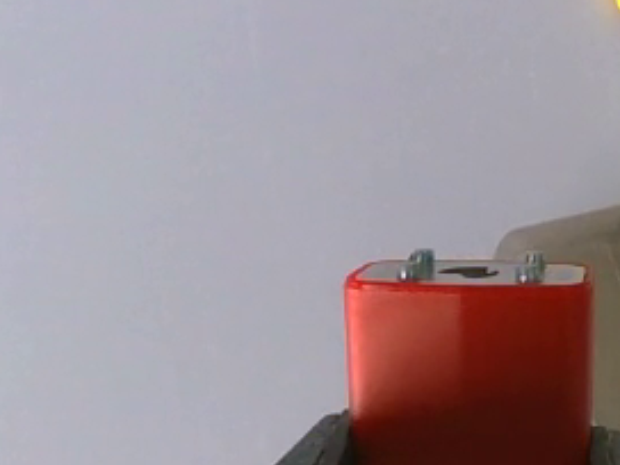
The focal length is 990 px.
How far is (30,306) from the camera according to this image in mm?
677

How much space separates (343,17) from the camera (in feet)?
2.393

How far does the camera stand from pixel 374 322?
130mm

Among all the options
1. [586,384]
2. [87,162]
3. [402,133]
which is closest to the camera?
[586,384]

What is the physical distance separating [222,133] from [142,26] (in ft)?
0.275

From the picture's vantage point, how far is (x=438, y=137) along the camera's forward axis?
741mm

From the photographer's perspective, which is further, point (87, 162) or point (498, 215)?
point (498, 215)

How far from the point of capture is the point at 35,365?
26.72 inches

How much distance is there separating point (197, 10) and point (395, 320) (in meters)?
0.607

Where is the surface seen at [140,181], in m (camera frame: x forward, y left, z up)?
(0.696, 0.107, 0.032)

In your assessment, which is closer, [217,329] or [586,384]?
[586,384]

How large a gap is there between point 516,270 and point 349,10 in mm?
619

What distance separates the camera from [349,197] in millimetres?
726

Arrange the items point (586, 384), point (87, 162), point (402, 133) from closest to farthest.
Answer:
point (586, 384) → point (87, 162) → point (402, 133)

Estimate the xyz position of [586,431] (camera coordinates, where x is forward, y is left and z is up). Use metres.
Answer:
(0.127, -0.037, -0.027)

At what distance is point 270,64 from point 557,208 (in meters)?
0.240

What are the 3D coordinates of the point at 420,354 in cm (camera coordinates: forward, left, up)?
(12.8, -1.5, -1.6)

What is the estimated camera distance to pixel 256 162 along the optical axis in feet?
2.340

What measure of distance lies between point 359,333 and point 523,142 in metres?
0.649

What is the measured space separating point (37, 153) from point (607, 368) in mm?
386

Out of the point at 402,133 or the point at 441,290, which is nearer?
the point at 441,290

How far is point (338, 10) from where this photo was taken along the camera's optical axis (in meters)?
0.728

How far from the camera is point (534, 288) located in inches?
4.89
